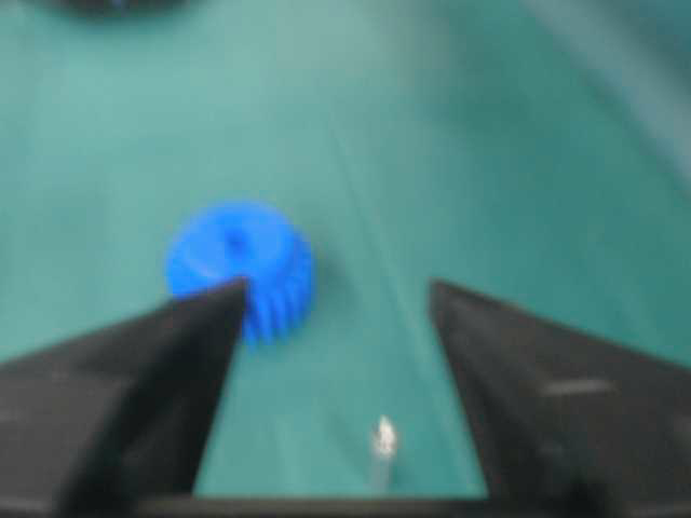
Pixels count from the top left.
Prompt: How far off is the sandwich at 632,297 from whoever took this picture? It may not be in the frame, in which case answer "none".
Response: none

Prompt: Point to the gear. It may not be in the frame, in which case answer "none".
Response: 240,264

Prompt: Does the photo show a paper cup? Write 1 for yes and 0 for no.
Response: 0

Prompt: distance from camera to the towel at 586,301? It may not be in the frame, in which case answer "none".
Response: none

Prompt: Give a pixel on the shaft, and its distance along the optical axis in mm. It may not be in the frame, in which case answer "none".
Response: 383,437, 314 mm

